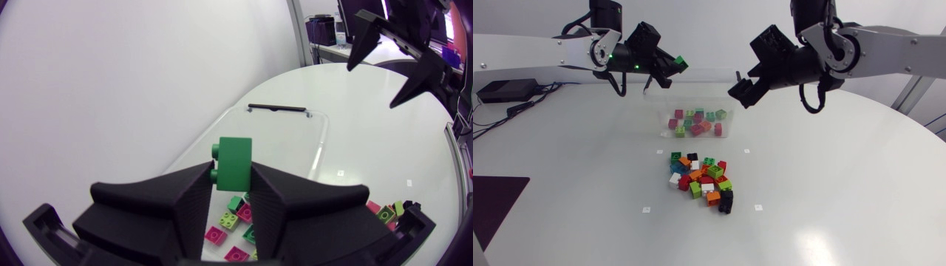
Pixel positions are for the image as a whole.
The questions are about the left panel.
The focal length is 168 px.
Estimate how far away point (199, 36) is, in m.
0.555
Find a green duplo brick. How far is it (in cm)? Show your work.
Position in the image: (235, 162)
Edge pixels: (229, 190), (232, 136)
Apparent size = sqrt((232 - 229)^2 + (190 - 136)^2) = 54 px
Actual size ≈ 3.1 cm
Depth = focal length * actual size / apparent size = 168 * 3.1 / 54 = 9.6 cm
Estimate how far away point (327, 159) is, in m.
0.349
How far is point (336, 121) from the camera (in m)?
0.436
